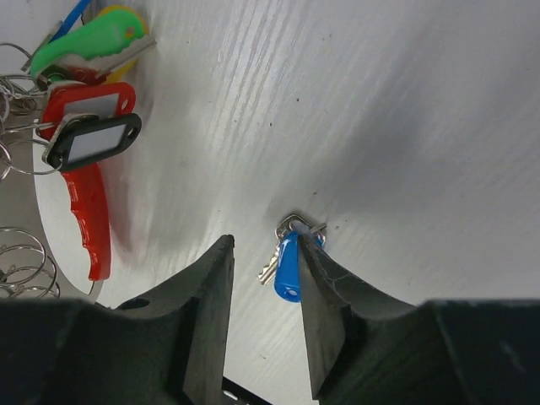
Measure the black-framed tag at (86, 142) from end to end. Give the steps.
Real span ≈ 4.3 cm
Opposite edges: (46, 156), (141, 124)
Span in pixels = √((141 − 46)² + (156 − 124)²) = 100 px
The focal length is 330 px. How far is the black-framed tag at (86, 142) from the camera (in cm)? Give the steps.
Distance from the camera = focal length × real span ÷ span in pixels = 330 × 4.3 ÷ 100 = 14.2 cm
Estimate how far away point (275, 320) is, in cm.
20.5
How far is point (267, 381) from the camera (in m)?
0.238
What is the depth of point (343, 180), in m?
0.150
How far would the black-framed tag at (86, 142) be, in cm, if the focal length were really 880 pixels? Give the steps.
Distance from the camera = focal length × real span ÷ span in pixels = 880 × 4.3 ÷ 100 = 37.8 cm
